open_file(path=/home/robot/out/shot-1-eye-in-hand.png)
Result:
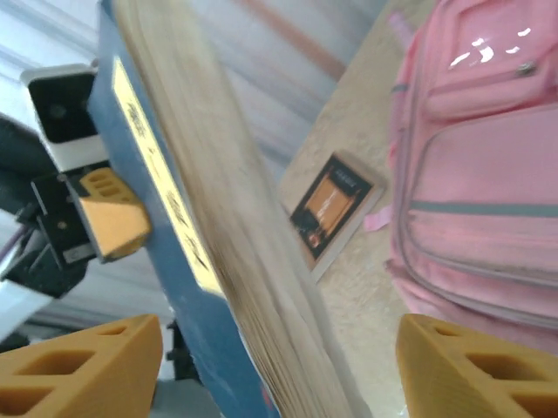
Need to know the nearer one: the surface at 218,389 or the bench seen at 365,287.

The surface at 218,389

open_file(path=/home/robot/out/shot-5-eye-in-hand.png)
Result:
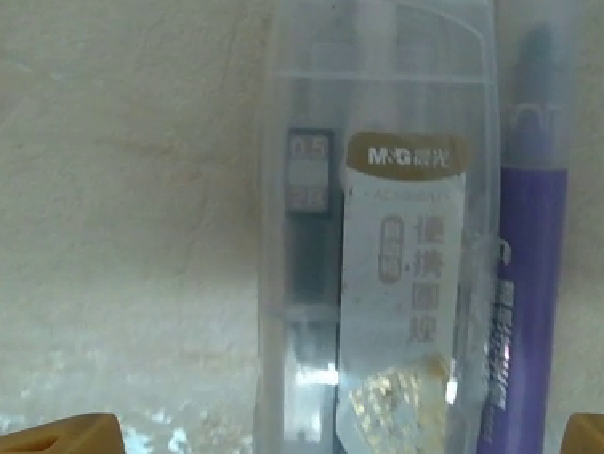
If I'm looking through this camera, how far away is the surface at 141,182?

137 millimeters

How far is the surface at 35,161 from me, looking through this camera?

138 millimeters

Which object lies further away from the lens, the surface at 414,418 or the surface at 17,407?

The surface at 17,407

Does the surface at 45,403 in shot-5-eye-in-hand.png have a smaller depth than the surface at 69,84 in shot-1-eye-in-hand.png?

Yes

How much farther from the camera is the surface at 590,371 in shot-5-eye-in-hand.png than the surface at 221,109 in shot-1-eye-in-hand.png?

26 millimeters

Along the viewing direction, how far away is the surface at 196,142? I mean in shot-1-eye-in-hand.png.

109 millimeters

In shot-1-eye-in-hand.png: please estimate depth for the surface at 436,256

318 millimeters

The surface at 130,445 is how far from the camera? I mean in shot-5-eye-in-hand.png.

152 millimeters

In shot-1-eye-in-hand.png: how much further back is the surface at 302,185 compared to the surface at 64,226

427 millimeters

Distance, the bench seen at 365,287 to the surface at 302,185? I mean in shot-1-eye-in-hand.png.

266 millimeters

